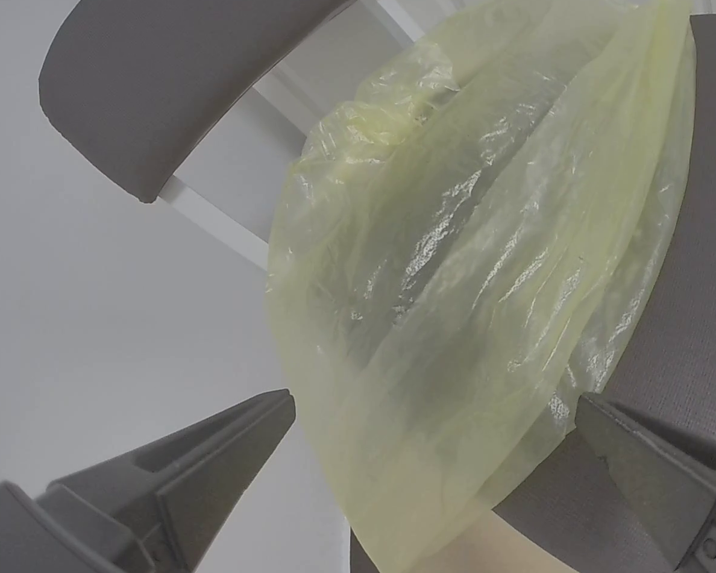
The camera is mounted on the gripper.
- Who's closer to the camera, point (202, 360) or point (316, 21)?
- Going with point (316, 21).
- Work out how far point (389, 158) is from the camera's viewpoint.
- Its depth is about 25 centimetres.
- Find the distance between point (554, 22) and the camera.
- Close to 16 centimetres.
- From this vantage point, how far off is point (238, 59)?
- Roughly 25 centimetres.
- Quick one: depth of point (227, 156)?
- That's 65 centimetres.
